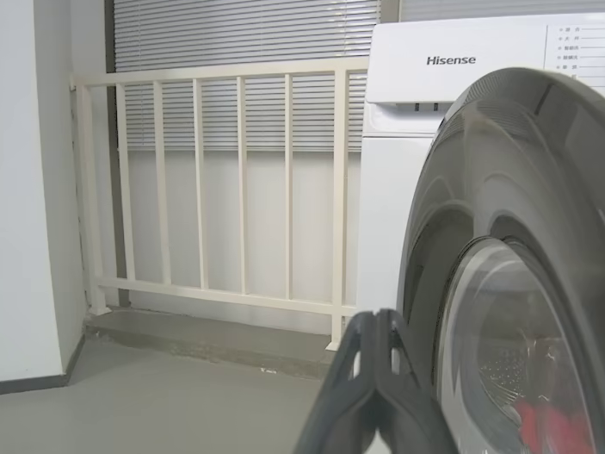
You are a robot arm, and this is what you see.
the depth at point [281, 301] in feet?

Estimated at 4.2 ft.

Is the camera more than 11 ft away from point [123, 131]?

no

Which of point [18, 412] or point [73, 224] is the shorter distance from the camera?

It looks like point [18, 412] is nearer.

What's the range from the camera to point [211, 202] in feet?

4.5 ft, roughly.

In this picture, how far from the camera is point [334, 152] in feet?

The camera is 3.7 ft from point [334, 152].

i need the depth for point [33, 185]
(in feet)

About 3.9 ft from the camera.

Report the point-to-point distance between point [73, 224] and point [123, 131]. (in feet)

Estimated: 1.0 ft.

